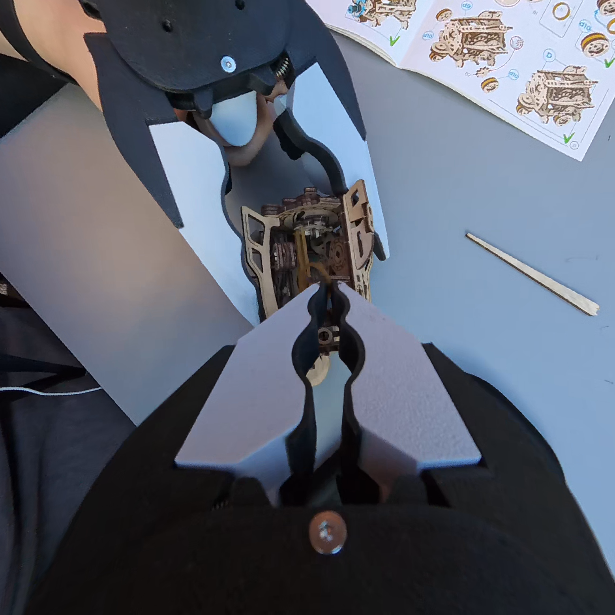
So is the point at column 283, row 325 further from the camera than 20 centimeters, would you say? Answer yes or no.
No.
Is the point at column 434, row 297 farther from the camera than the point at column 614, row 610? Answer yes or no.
Yes.
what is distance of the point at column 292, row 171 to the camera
23.6 centimeters.
